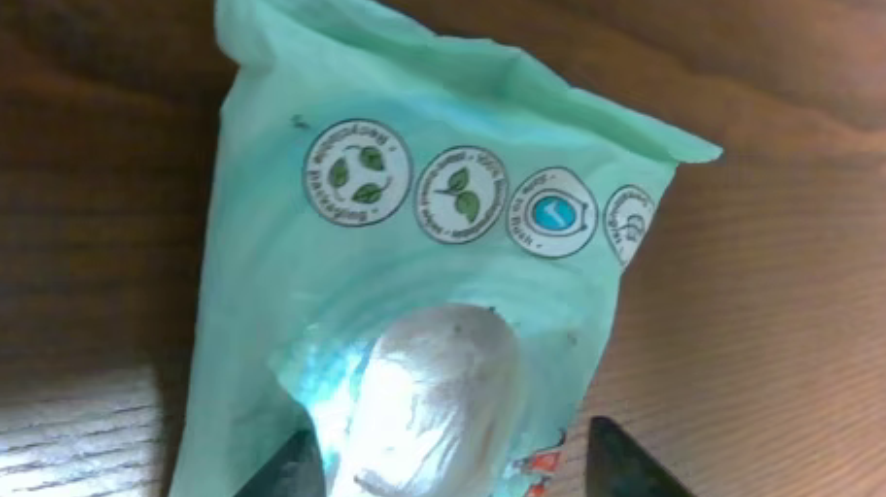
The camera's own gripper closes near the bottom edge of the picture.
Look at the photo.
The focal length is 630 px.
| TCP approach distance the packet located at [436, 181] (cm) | 1.3 |
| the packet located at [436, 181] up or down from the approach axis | up |
